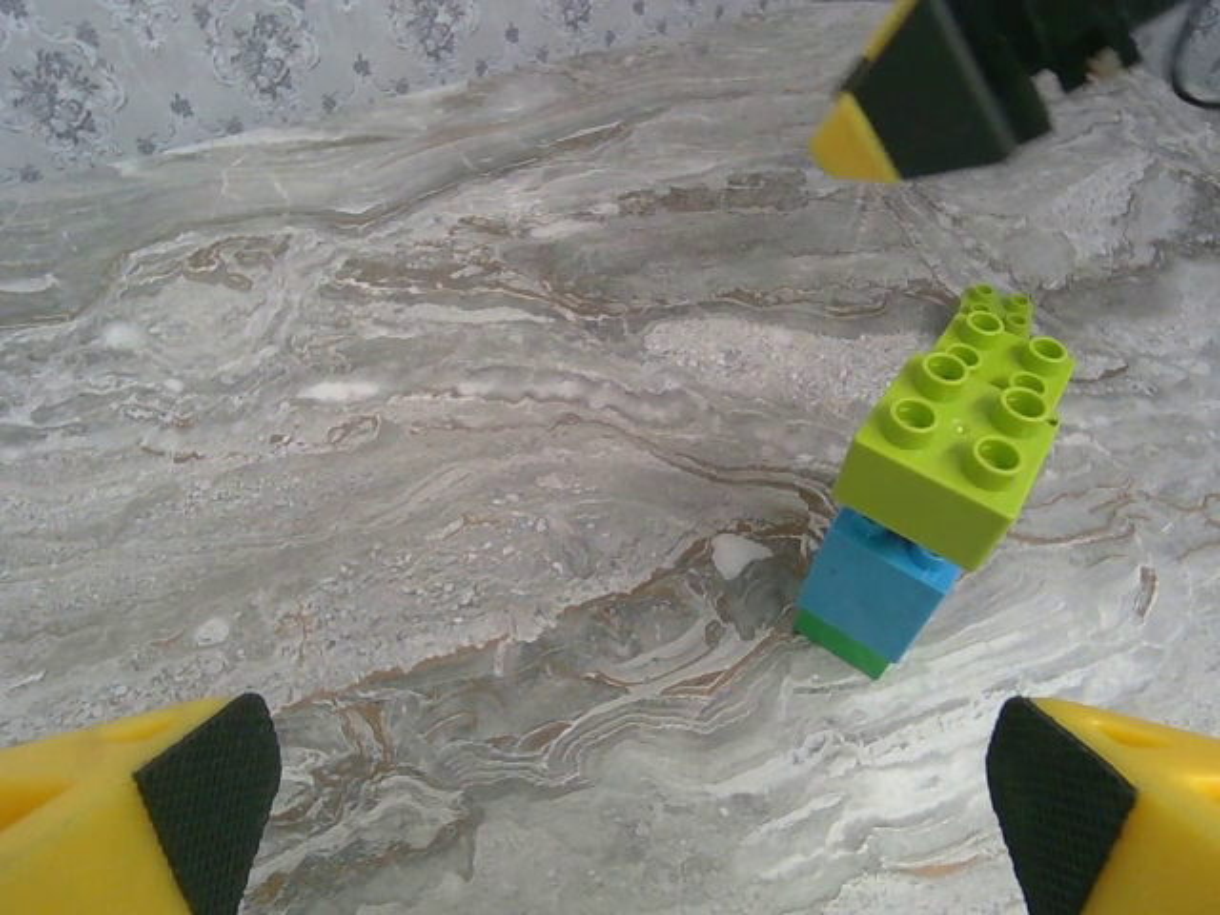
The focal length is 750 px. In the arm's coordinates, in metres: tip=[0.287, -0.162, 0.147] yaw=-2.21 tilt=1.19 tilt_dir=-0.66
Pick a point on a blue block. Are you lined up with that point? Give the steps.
Blue block: at (874, 586)
Spot straight below the gripper: below the picture
Offset right in the picture: about 0.065 m
Offset up in the picture: about 0.068 m
Picture right, in the arm's axes = (cos(yaw), sin(yaw)) = (cos(-2.21), sin(-2.21)) = (-0.597, -0.803)
Picture up, in the arm's axes = (-sin(yaw), cos(yaw)) = (0.803, -0.597)
Move = offset right * picture right + offset up * picture up = 0.065 * (-0.597, -0.803) + 0.068 * (0.803, -0.597) = (0.016, -0.093) m
Goal = tip + move = (0.287, -0.162) + (0.016, -0.093) = (0.303, -0.255) m
Length of the move = sqrt(0.016^2 + (-0.093)^2) = 0.094 m
Lined up (within 0.02 m)? 0.094 >= 0.02, so no
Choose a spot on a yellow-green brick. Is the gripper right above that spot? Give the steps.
Yellow-green brick: at (942, 466)
Spot straight below the gripper: below the picture
Offset right in the picture: about 0.058 m
Offset up in the picture: about 0.056 m
Picture right, in the arm's axes = (cos(yaw), sin(yaw)) = (cos(-2.21), sin(-2.21)) = (-0.597, -0.803)
Picture up, in the arm's axes = (-sin(yaw), cos(yaw)) = (0.803, -0.597)
Move = offset right * picture right + offset up * picture up = 0.058 * (-0.597, -0.803) + 0.056 * (0.803, -0.597) = (0.010, -0.080) m
Goal = tip + move = (0.287, -0.162) + (0.010, -0.080) = (0.297, -0.242) m
Length of the move = sqrt(0.010^2 + (-0.080)^2) = 0.081 m
Lined up (within 0.02 m)? 0.081 >= 0.02, so no
